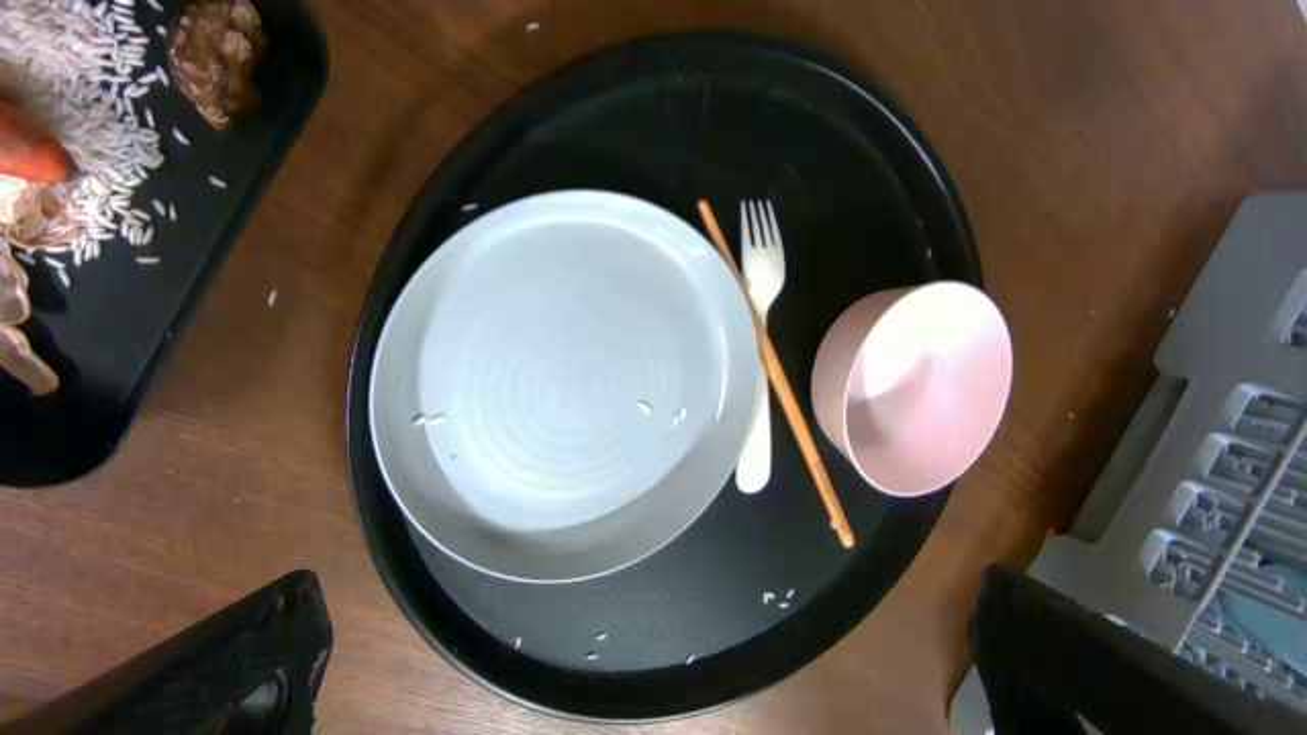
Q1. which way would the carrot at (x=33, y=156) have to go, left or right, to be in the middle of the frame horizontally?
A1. Right

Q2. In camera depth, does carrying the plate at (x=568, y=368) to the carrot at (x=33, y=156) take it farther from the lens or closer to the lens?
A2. Closer

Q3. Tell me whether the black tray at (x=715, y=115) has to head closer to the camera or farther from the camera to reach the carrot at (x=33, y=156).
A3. Closer

